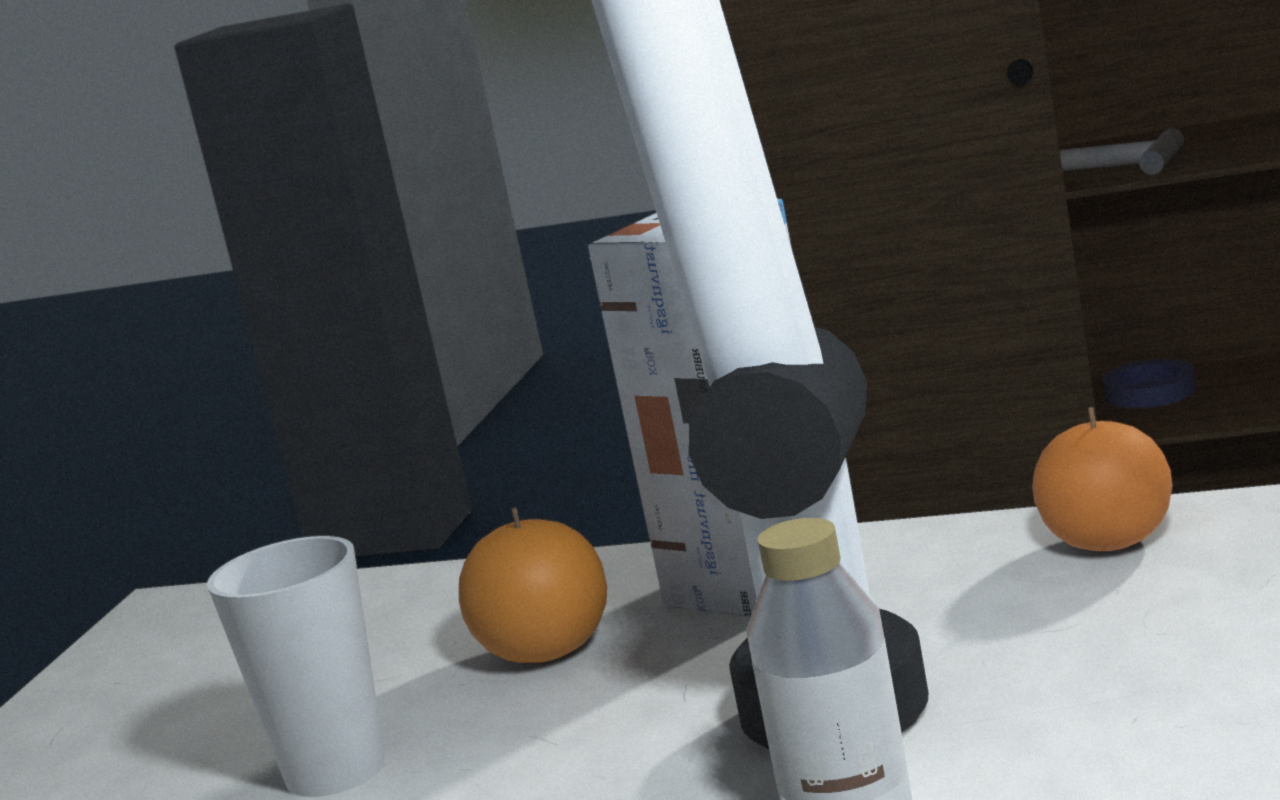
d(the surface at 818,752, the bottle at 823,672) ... 3cm.
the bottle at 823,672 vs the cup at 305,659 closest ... The bottle.
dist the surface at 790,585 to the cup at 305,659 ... 24cm.
